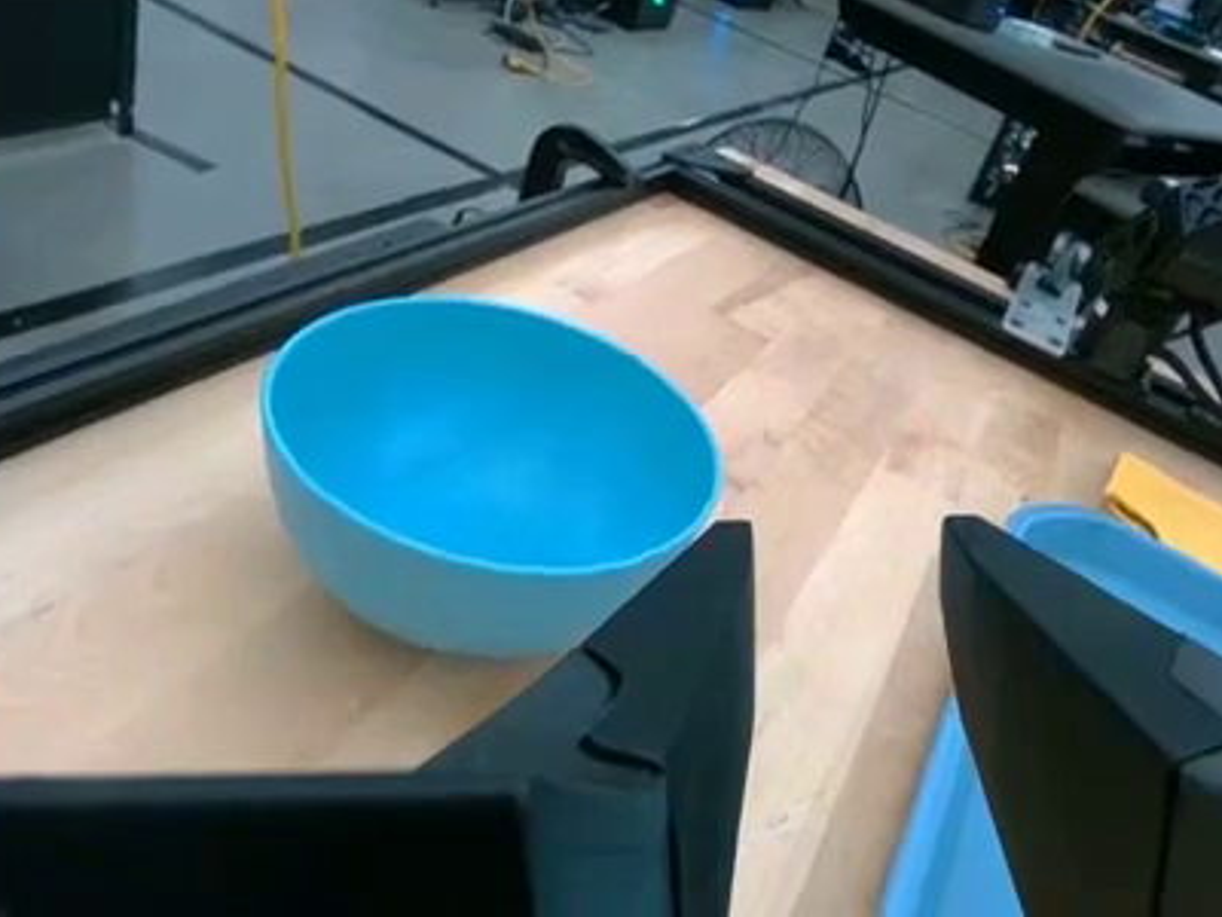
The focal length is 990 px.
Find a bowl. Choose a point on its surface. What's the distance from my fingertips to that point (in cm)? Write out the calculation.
Where the fingertips would meet: pixel (838, 551), depth ≈ 11.0 cm
Bowl: pixel (490, 456), depth ≈ 39.2 cm
Forward = object depth - fingertip depth = 39.2 - 11.0 = 28.2 cm
Right of the fingertips ≈ -11.2 cm
Down from the fingertips ≈ 1.2 cm
Distance = √(forward² + right² + down²) = √(28.2² + (-11.2)² + 1.2²) = 30.4 cm
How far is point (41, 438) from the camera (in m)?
0.35
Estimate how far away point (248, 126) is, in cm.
265.1
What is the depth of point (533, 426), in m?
0.40
